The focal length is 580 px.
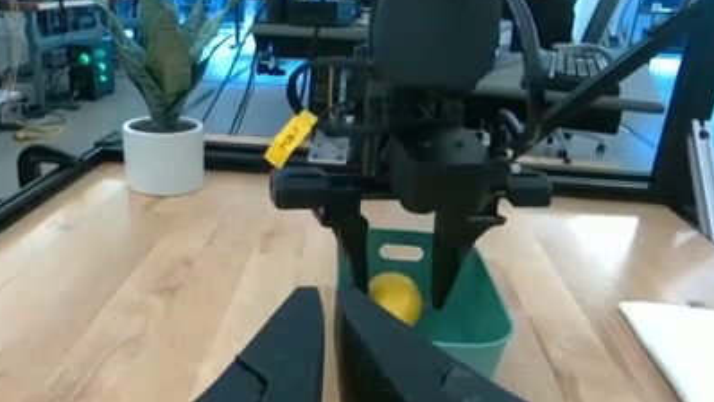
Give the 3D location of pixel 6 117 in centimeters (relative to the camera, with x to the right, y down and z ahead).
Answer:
(-238.6, -57.2, 367.4)

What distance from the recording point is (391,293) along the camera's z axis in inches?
15.79

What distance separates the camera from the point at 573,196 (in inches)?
29.54

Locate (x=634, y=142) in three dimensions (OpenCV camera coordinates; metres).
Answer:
(0.462, -0.097, 1.051)

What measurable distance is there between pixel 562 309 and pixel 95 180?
529mm

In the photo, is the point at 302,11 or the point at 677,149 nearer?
the point at 677,149

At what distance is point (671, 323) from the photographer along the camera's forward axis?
47.0 cm

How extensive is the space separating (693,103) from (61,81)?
4.586 m

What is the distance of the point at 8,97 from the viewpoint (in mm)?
3790

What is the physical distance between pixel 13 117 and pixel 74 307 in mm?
3967

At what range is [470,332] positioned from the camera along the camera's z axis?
1.346 feet

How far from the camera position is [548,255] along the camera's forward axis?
0.585 m

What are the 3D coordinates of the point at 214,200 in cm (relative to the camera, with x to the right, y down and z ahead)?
(-16.5, -0.1, 65.0)

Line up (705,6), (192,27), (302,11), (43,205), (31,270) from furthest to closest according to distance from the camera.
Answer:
(302,11)
(705,6)
(192,27)
(43,205)
(31,270)

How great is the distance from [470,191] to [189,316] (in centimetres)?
23.0

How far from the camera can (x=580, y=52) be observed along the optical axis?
1.324 meters

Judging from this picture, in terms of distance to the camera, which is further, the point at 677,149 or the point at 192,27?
the point at 677,149

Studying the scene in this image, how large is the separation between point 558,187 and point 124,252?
0.525 m

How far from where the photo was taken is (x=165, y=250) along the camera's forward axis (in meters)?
0.524

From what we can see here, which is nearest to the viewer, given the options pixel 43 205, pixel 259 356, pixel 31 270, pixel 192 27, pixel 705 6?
pixel 259 356

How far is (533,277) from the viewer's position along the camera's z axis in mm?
540

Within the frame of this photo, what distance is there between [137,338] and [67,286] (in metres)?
0.102

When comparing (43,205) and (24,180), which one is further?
(24,180)
